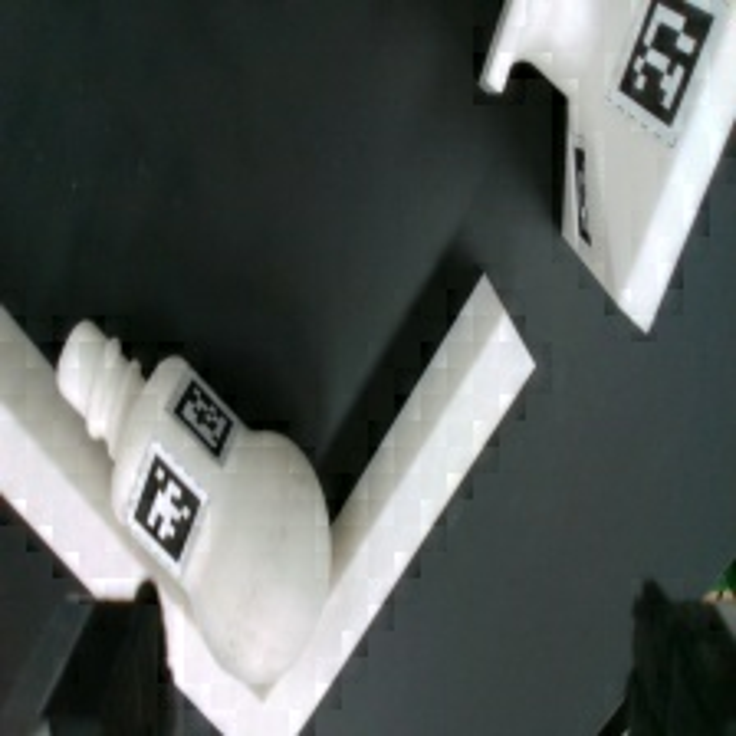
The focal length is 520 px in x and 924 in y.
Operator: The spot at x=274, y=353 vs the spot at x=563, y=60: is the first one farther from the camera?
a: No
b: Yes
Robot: b
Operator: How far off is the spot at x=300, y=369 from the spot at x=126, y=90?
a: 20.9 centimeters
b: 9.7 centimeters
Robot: b
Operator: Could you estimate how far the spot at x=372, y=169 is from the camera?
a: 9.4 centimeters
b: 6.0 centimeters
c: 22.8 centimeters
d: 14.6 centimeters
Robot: c
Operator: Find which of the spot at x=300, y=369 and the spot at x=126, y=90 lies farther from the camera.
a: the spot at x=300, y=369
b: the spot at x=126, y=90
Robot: a
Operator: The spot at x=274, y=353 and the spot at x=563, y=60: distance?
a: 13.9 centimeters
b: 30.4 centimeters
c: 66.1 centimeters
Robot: a
